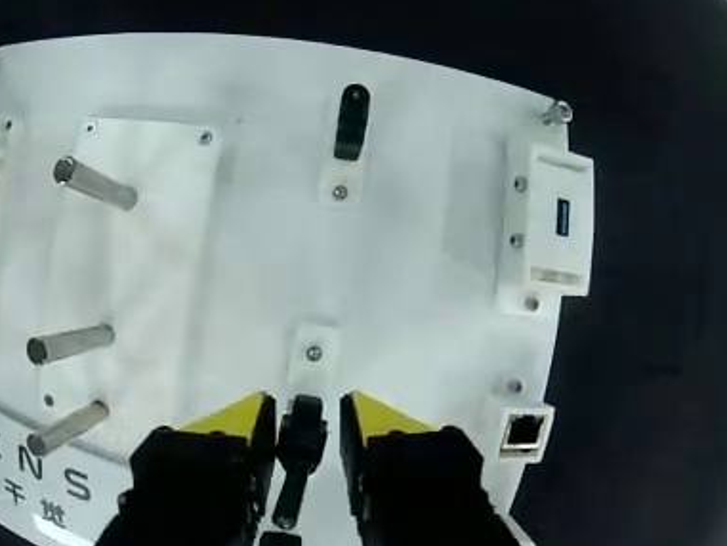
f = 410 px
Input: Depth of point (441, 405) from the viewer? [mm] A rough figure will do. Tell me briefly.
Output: Close to 137mm.
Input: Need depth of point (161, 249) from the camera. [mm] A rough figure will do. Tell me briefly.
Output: Looks like 127mm.
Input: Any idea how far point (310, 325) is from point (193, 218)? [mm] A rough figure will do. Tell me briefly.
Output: 54mm
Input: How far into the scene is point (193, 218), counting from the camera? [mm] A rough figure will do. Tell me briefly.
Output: Roughly 129mm.
